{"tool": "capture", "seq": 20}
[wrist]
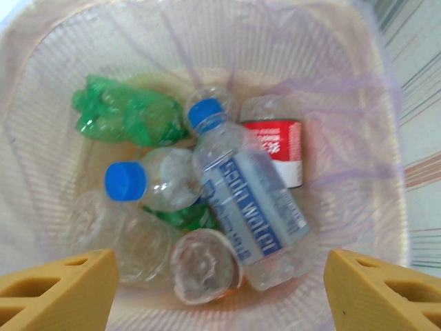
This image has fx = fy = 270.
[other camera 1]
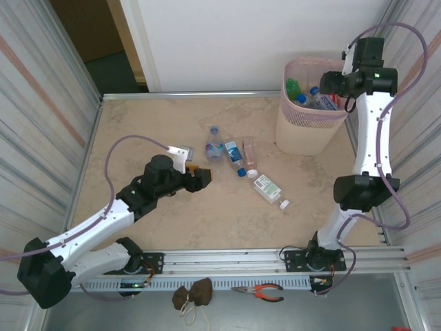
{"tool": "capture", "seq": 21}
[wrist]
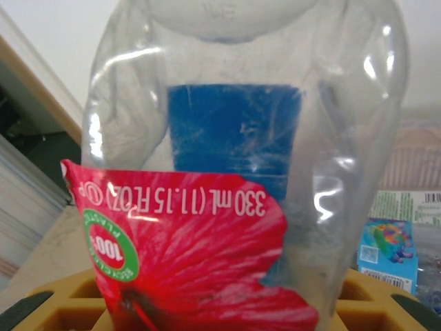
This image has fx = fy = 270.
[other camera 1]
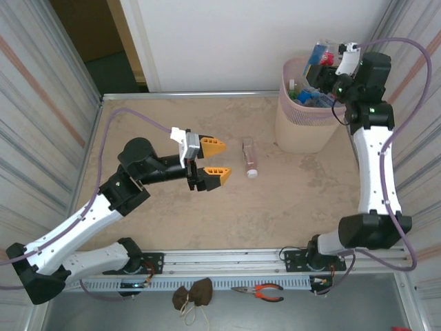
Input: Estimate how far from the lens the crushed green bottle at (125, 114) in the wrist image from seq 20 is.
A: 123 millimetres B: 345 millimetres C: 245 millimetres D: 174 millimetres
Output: C
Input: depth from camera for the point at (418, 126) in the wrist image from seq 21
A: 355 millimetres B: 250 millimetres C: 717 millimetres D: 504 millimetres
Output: B
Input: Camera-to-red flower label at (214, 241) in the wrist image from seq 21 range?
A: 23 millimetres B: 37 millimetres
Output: B
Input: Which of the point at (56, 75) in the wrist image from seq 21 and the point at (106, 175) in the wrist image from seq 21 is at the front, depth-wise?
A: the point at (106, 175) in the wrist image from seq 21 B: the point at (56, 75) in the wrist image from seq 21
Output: A
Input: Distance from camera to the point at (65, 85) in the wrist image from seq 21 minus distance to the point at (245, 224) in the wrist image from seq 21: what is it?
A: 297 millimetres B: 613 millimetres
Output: B
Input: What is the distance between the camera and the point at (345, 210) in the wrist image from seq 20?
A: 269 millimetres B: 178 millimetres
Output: B
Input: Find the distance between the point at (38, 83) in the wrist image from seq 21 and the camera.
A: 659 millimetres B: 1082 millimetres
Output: A
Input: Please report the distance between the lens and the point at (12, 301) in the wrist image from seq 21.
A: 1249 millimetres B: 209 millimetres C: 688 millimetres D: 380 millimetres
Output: C
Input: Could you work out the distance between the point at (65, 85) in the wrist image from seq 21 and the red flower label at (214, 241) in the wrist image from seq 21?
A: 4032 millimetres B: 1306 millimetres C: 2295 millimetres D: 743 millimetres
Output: D
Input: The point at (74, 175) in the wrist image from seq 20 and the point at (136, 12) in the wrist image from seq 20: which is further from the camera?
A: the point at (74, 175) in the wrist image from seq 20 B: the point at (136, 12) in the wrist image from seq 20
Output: A
